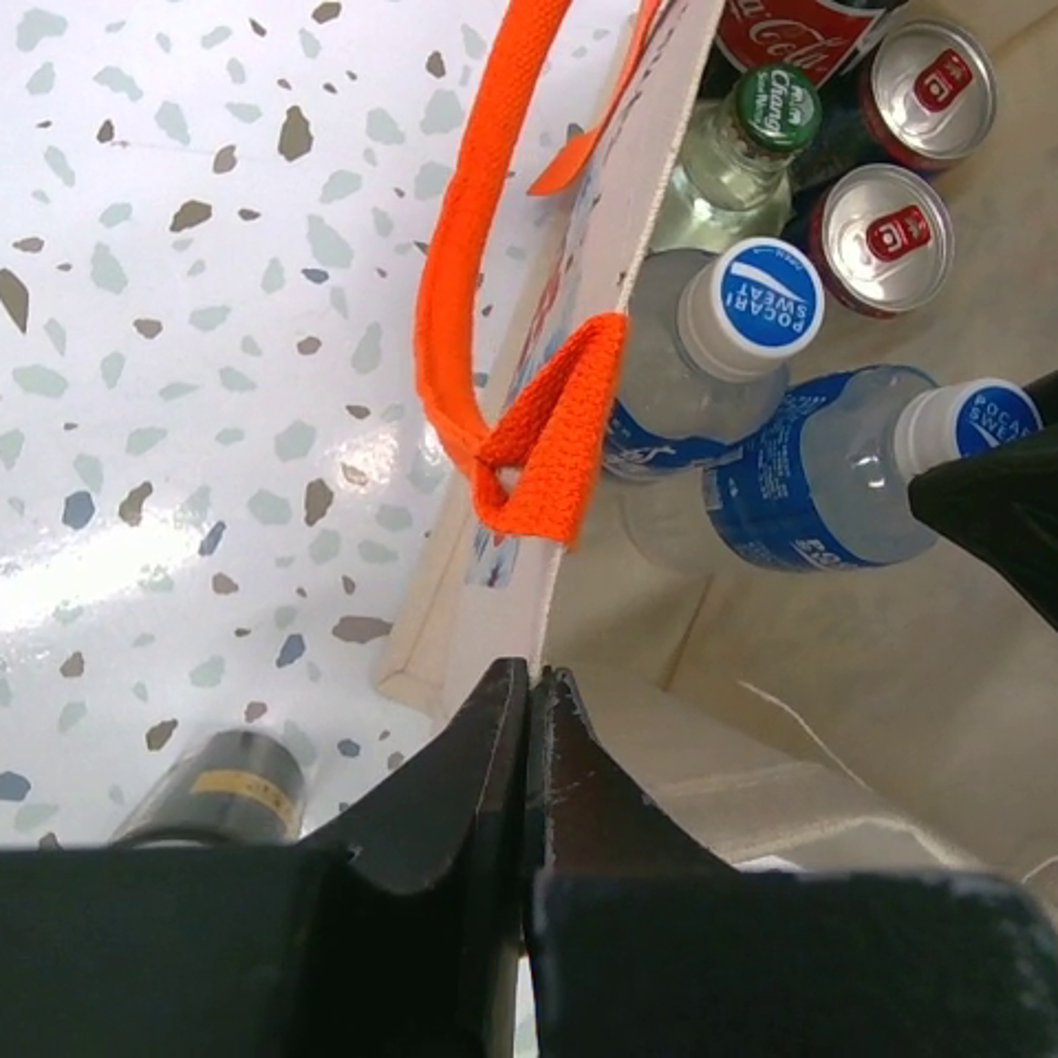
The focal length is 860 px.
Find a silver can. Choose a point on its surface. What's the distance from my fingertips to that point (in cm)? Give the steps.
Where the fingertips would meet: at (533, 678), depth ≈ 14.8 cm
Silver can: at (878, 232), depth ≈ 29.4 cm
Forward = object depth − fingertip depth = 29.4 − 14.8 = 14.6 cm
Right of the fingertips ≈ 11.1 cm
Down from the fingertips ≈ -12.9 cm
Distance = √(forward² + right² + down²) = √(14.6² + 11.1² + (-12.9)²) = 22.4 cm
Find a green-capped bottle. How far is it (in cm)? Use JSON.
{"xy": [730, 188], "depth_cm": 27.3}
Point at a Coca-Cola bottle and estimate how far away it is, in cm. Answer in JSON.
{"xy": [754, 38], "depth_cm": 27.9}
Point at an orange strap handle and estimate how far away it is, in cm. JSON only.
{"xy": [545, 439], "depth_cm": 14.3}
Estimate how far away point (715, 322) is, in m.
0.200
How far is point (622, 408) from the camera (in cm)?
23.9
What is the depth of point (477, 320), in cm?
39.4
